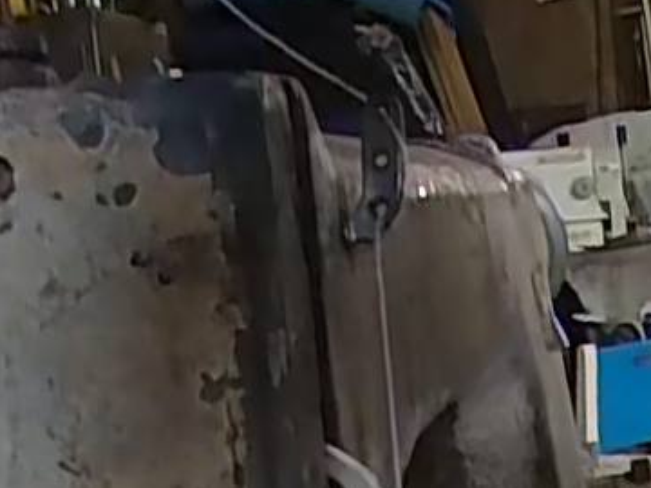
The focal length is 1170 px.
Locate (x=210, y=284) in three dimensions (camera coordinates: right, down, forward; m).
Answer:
(-0.017, 0.006, 0.173)

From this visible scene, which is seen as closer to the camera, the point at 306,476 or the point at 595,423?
the point at 306,476

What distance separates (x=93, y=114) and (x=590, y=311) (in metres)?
1.931

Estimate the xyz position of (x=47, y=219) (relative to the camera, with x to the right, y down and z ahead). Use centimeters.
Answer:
(-4.2, -0.4, 17.7)

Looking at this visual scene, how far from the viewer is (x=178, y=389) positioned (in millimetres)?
175

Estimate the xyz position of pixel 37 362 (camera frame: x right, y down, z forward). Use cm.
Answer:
(-4.4, 1.8, 17.9)

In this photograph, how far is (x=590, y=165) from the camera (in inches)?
89.13

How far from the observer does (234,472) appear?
0.174m

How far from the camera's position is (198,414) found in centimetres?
17.4

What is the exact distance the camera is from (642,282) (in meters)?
2.093

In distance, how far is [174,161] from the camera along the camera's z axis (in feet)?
0.566

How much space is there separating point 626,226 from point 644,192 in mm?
535

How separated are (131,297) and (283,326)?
24 mm

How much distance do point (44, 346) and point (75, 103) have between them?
0.121 ft

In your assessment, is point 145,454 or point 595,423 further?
point 595,423

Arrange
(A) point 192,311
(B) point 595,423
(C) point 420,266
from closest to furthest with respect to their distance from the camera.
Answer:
(A) point 192,311 → (C) point 420,266 → (B) point 595,423

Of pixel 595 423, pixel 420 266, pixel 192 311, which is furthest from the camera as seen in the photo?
pixel 595 423

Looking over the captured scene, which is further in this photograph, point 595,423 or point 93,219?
point 595,423

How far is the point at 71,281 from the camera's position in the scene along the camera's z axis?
0.177 meters

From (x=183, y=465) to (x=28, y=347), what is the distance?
3.0cm

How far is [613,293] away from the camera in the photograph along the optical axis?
81.25 inches

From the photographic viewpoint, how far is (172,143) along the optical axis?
6.80 inches

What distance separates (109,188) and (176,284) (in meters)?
0.017
